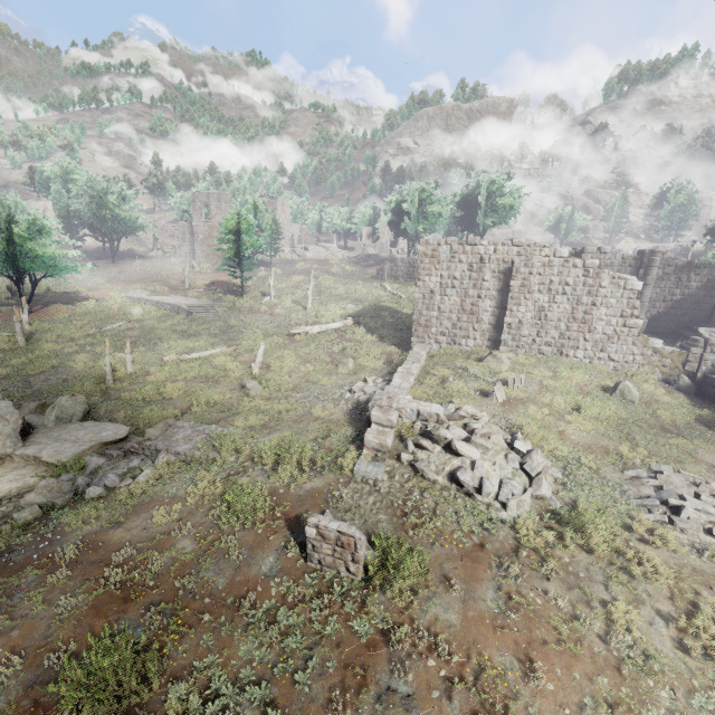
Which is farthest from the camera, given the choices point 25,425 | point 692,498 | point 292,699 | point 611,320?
point 611,320

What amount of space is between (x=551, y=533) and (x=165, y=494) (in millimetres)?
10493

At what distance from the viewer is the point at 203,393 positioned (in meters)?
16.7

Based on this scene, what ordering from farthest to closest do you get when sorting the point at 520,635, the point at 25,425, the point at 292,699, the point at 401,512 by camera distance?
the point at 25,425 > the point at 401,512 > the point at 520,635 > the point at 292,699

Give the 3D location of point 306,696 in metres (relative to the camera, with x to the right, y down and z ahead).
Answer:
(-0.87, 5.82, 6.13)

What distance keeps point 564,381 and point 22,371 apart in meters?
29.8

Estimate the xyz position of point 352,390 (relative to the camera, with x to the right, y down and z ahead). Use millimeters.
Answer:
(-229, 1499, 16266)

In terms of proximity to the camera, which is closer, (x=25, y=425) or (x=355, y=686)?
(x=355, y=686)

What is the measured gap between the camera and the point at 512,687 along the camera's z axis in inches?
249

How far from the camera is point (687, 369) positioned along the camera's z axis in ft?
59.3

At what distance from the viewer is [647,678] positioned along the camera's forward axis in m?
6.65

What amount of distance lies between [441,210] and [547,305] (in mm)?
30717

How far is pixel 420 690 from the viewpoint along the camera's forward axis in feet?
20.6

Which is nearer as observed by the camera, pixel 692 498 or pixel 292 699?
pixel 292 699

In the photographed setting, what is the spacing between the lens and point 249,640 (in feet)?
22.1

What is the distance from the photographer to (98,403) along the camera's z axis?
54.2 feet

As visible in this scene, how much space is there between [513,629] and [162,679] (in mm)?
6577

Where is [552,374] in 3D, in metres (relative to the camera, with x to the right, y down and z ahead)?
(9.46, 0.84, 17.34)

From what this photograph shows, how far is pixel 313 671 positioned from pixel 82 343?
95.2 ft

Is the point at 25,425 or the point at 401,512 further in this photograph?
the point at 25,425

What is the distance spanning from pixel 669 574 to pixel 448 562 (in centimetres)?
529

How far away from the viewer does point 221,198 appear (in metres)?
56.9

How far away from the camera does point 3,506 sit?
10219 mm
